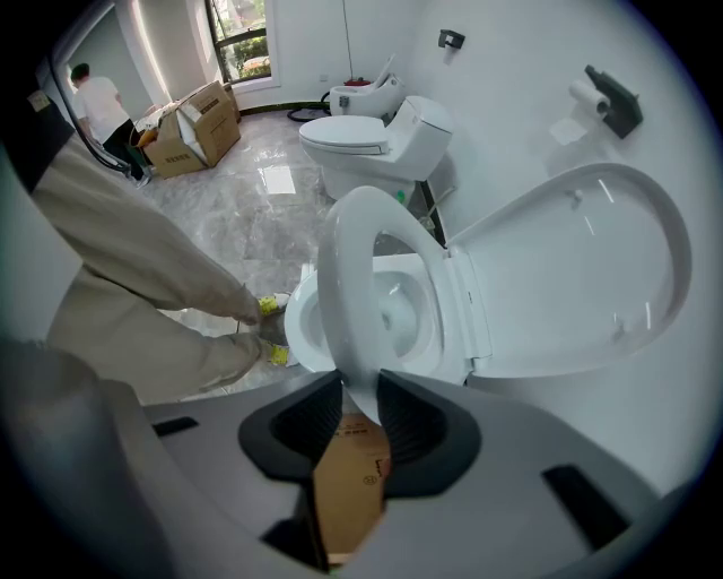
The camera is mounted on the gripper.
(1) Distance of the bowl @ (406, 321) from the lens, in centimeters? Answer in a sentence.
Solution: The bowl @ (406, 321) lies at roughly 59 cm from the camera.
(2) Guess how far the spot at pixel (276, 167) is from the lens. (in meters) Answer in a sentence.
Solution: The range from the camera to the spot at pixel (276, 167) is 1.13 m.
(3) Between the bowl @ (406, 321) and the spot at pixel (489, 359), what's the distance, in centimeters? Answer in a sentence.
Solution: The Euclidean distance from the bowl @ (406, 321) to the spot at pixel (489, 359) measures 30 cm.
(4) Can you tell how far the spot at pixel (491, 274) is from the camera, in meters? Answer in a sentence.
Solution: Along the camera's viewing axis, the spot at pixel (491, 274) is 0.38 m out.
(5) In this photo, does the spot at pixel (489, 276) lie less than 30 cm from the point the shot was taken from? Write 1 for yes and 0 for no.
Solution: 0
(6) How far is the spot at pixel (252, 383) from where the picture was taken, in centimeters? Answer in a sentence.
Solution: The range from the camera to the spot at pixel (252, 383) is 68 cm.
